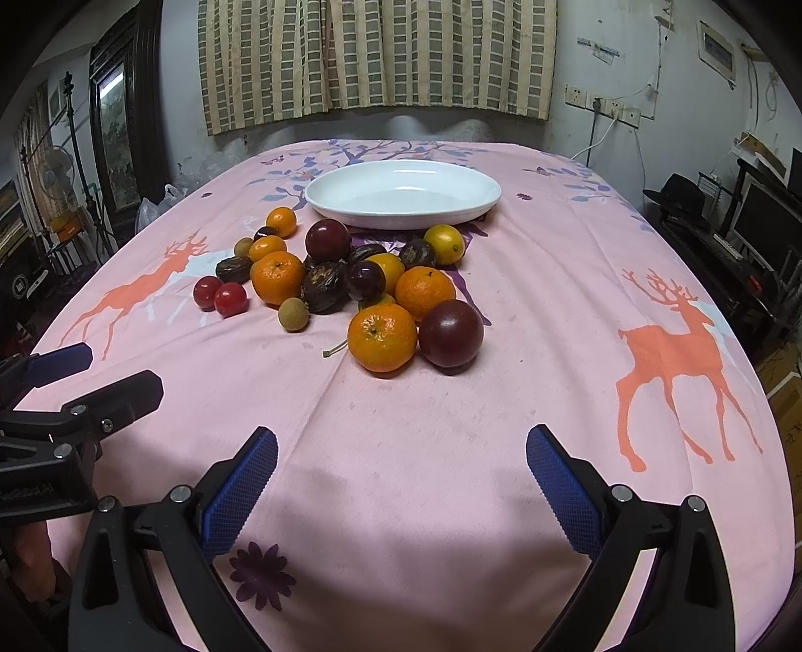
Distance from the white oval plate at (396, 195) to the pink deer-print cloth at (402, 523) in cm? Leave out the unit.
40.3
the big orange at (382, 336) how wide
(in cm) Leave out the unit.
4.2
